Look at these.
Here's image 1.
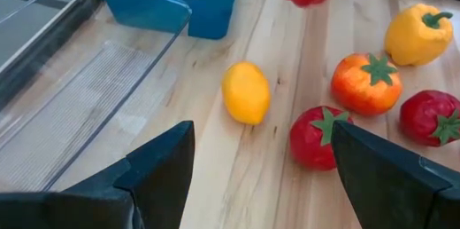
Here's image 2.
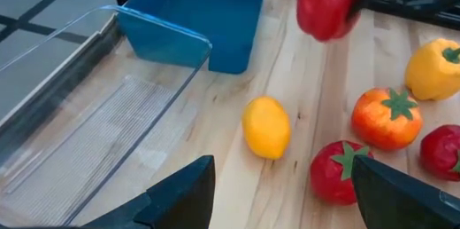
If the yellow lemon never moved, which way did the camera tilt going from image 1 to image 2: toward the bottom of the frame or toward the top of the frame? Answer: toward the top of the frame
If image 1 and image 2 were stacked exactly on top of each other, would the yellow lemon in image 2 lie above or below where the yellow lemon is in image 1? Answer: below
